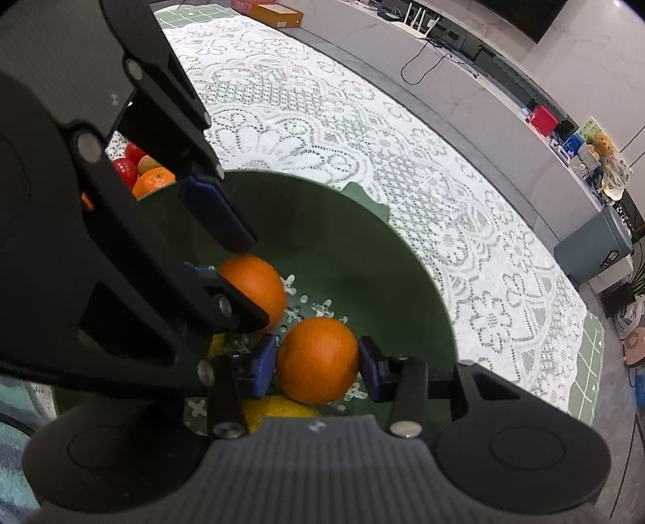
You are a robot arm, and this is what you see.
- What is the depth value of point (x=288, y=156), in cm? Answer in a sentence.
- The z-distance from the camera to point (x=288, y=156) is 28.8cm.
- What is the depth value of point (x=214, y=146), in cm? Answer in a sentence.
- The z-distance from the camera to point (x=214, y=146) is 26.9cm.
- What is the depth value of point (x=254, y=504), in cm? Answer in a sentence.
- The z-distance from the camera to point (x=254, y=504) is 3.4cm.
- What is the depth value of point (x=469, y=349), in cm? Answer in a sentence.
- The z-distance from the camera to point (x=469, y=349) is 24.6cm.
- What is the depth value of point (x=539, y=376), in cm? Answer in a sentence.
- The z-distance from the camera to point (x=539, y=376) is 25.8cm.
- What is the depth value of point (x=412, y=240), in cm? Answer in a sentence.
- The z-distance from the camera to point (x=412, y=240) is 28.5cm.
